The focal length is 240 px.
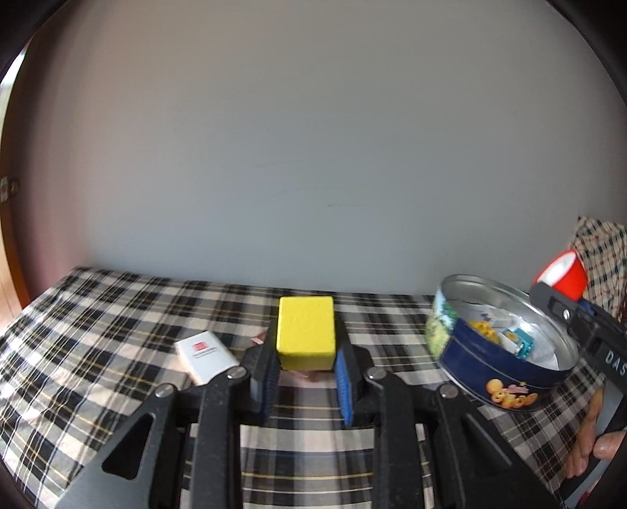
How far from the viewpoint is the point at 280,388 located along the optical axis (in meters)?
0.207

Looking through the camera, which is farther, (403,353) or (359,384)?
(403,353)

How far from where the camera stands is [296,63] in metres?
0.269

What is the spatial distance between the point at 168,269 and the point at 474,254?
597 mm

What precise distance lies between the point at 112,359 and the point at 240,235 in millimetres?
263

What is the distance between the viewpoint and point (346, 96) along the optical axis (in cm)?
29.5

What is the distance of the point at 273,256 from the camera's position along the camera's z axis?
0.384 m

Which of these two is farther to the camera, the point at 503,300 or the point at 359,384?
the point at 503,300

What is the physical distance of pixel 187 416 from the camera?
6.5 cm

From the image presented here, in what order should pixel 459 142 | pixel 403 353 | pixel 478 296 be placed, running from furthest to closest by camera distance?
pixel 478 296 > pixel 459 142 > pixel 403 353

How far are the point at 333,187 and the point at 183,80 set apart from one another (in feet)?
1.043

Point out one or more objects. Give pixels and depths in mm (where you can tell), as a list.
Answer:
- yellow foam block (306,333): 100 mm
- yellow toy brick (484,328)
- red logo (200,346): 206 mm
- small turquoise toy block (519,340)

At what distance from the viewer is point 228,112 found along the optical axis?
11.70 inches

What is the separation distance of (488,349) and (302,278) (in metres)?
0.297

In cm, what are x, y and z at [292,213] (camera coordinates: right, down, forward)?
(-2.0, -8.5, 36.3)

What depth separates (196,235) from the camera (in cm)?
36.3

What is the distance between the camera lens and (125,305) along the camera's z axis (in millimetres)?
275

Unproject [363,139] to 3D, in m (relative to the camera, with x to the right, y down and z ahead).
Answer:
(0.088, -0.198, 0.325)
